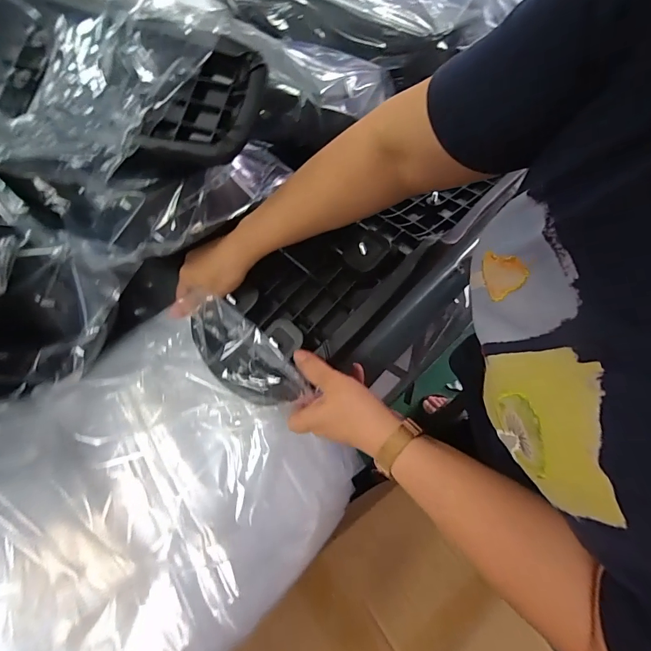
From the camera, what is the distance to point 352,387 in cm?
39.1

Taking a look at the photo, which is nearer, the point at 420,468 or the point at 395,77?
the point at 420,468

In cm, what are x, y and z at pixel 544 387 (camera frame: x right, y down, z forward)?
(13.1, 3.4, 25.1)

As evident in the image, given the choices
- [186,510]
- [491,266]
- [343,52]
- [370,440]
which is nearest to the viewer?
[491,266]

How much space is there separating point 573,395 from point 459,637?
1.684 feet

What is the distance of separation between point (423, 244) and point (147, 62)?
331 millimetres

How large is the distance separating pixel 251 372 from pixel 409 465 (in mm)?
161

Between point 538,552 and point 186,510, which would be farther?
point 186,510

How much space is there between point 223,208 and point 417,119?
255 millimetres

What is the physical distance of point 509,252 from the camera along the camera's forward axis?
0.867ft

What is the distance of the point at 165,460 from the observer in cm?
43.6

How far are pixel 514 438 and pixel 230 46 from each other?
15.86 inches

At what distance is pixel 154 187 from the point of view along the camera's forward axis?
389mm

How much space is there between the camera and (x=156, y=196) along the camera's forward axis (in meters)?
0.389

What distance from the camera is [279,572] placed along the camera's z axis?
439 millimetres

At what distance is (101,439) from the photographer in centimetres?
43.3

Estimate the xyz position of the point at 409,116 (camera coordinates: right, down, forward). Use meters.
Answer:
(0.069, -0.174, 0.309)

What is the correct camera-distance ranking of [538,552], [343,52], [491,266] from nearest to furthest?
1. [491,266]
2. [538,552]
3. [343,52]

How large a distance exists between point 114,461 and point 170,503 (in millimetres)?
75

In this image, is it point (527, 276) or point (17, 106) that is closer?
point (527, 276)

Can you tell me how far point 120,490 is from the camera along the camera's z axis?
41.7 centimetres

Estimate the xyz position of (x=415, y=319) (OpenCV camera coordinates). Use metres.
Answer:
(0.120, -0.012, 0.542)

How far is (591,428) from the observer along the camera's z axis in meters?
0.223
